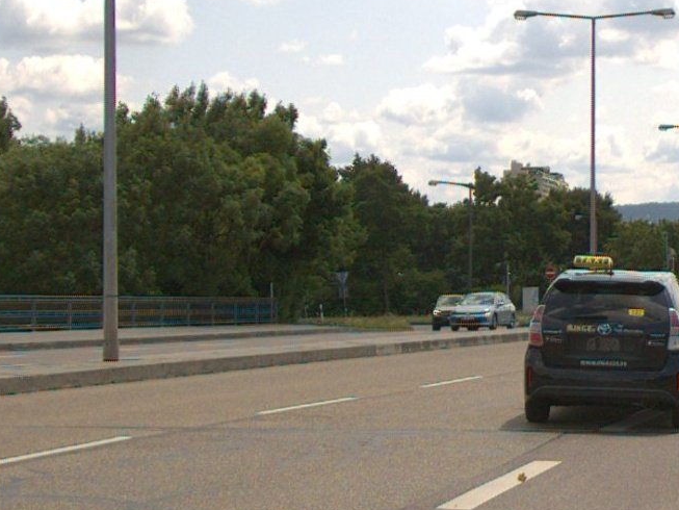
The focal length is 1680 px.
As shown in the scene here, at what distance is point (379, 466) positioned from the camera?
13.5 metres

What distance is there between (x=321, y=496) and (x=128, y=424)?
528cm

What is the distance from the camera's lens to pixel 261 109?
253ft

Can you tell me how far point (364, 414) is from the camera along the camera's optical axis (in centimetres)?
1793

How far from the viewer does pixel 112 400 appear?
19483 mm

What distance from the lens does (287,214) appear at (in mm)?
68161

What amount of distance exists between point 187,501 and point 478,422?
6.35m

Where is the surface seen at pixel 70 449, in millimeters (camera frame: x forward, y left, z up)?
(14204, 2194, -1518)

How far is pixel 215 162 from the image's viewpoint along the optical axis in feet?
214

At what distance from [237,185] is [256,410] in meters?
48.4

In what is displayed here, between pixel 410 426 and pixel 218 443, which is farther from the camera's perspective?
pixel 410 426

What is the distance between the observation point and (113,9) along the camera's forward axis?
78.9 feet

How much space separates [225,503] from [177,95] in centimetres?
6419

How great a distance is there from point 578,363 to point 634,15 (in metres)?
42.2

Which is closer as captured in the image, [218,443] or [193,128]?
[218,443]

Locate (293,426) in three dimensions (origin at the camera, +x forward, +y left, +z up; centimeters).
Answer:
(1660, 43, -160)

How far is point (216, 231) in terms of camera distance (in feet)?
243

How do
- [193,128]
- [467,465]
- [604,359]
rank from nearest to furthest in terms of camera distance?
[467,465] < [604,359] < [193,128]

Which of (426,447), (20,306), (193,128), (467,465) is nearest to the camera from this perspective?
(467,465)

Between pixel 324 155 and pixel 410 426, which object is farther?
pixel 324 155

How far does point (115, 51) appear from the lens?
24.1m

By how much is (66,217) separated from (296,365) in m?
35.4

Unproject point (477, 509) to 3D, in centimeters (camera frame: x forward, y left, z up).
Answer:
(1120, -92, -162)
